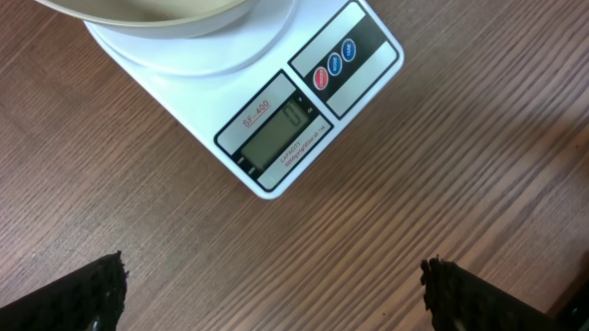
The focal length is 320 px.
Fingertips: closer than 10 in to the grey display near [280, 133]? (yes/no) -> Yes
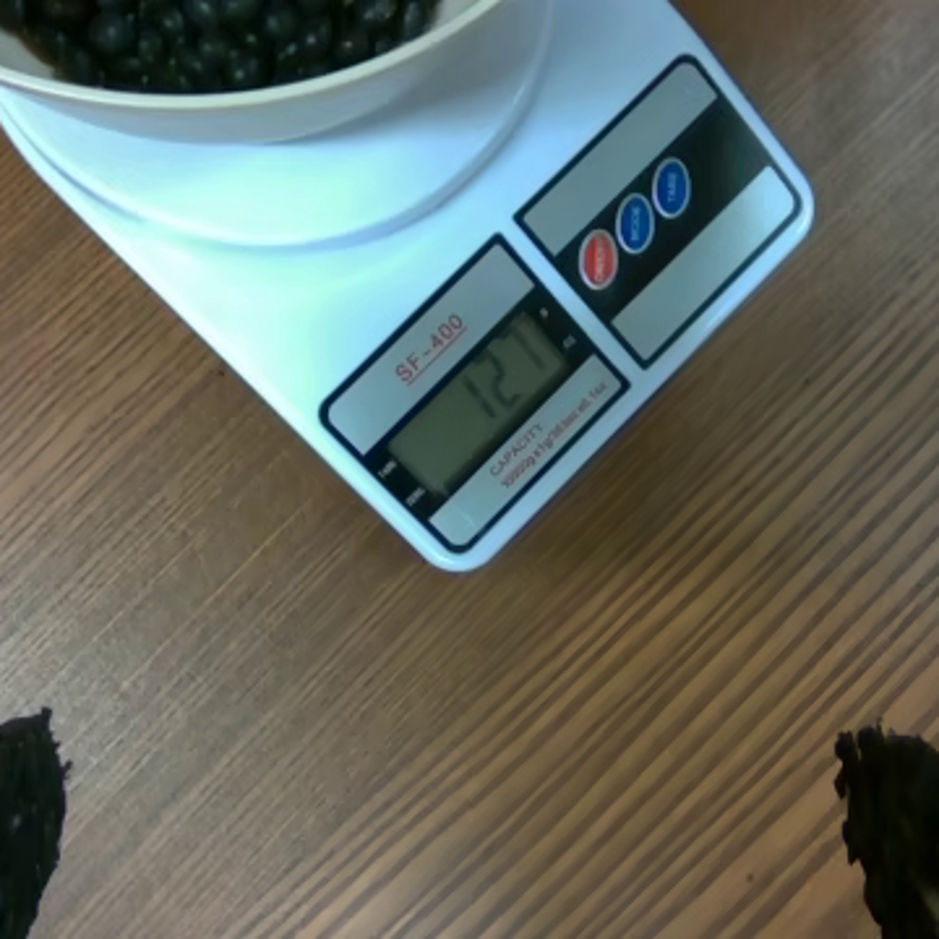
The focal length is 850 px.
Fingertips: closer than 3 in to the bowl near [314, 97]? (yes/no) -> No
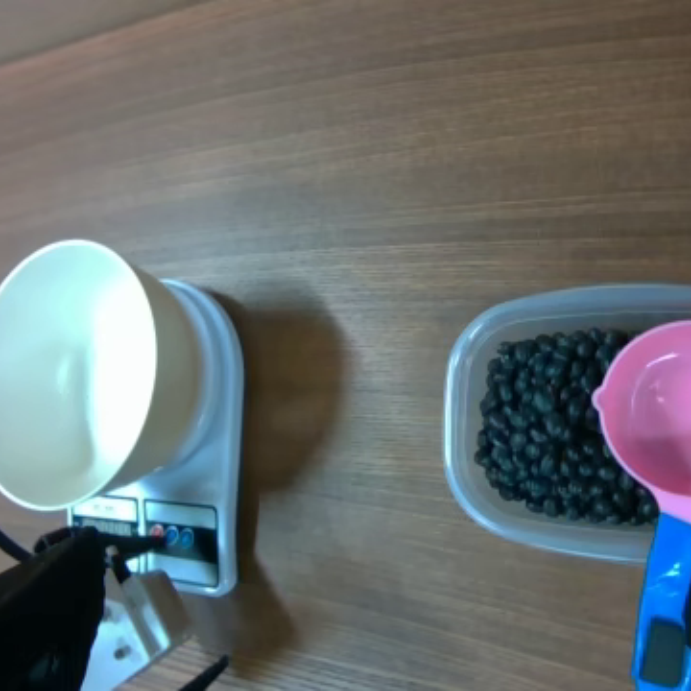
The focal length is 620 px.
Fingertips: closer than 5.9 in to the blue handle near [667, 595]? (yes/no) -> No
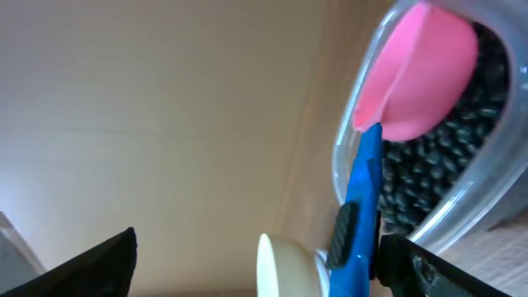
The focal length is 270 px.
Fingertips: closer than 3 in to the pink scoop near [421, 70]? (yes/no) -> No
